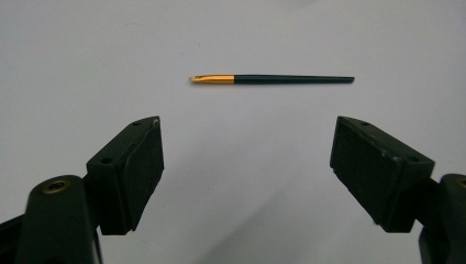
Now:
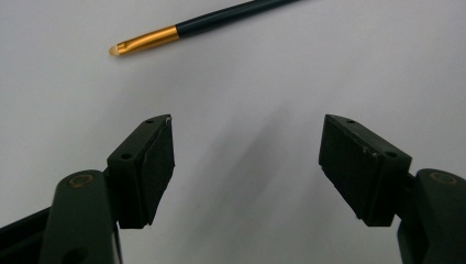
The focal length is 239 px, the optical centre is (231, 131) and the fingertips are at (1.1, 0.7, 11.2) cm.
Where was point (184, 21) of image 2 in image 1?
[240, 74]
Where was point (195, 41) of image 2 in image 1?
[242, 87]
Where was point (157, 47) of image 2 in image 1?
[218, 84]
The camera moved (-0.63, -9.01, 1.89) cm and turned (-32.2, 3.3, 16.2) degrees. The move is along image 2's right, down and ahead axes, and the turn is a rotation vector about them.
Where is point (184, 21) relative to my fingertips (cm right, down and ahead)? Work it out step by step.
Match in image 1: (240, 74)
Lens distortion: small
With the camera's turn undone = (240, 74) rotated by (32.2, -3.3, -16.2) degrees = (180, -109)
Parallax in y = -109 - 21 = -130 px
Pixels from centre = -109 - 131 = -240 px
Depth = (focal length * move down - pixels from centre * move ahead) / parallax = (239 * (-9.01) - (-240) * 1.89) / (-130) = (-2153.39 - (-453.6)) / (-130) = -1699.79 / (-130) = 13.1 cm
Right of the camera = (x - centre x) * depth / focal length = (184 - 231) * 13.1 / 239 = -2.6 cm
Down from the camera = (y - centre y) * depth / focal length = (21 - 131) * 13.1 / 239 = -6.0 cm
From the fingertips = (right, down, depth) - fingertips = (-2.6, -6.0, 13.1) - (1.1, 0.7, 11.2) = (-3.7, -6.7, 1.9) cm
If I closed now, would that point be between the fingertips? no
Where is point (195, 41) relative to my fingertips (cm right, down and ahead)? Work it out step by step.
Match in image 1: (242, 87)
Lens distortion: small
With the camera's turn undone = (242, 87) rotated by (32.2, -3.3, -16.2) degrees = (189, -86)
Parallax in y = -86 - 41 = -127 px
Pixels from centre = -86 - 131 = -217 px
Depth = (focal length * move down - pixels from centre * move ahead) / parallax = (239 * (-9.01) - (-217) * 1.89) / (-127) = (-2153.39 - (-410.13)) / (-127) = -1743.26 / (-127) = 13.7 cm
Right of the camera = (x - centre x) * depth / focal length = (195 - 231) * 13.7 / 239 = -2.1 cm
Down from the camera = (y - centre y) * depth / focal length = (41 - 131) * 13.7 / 239 = -5.2 cm
From the fingertips = (right, down, depth) - fingertips = (-2.1, -5.2, 13.7) - (1.1, 0.7, 11.2) = (-3.2, -5.9, 2.5) cm
If I closed now, would that point be between the fingertips? no
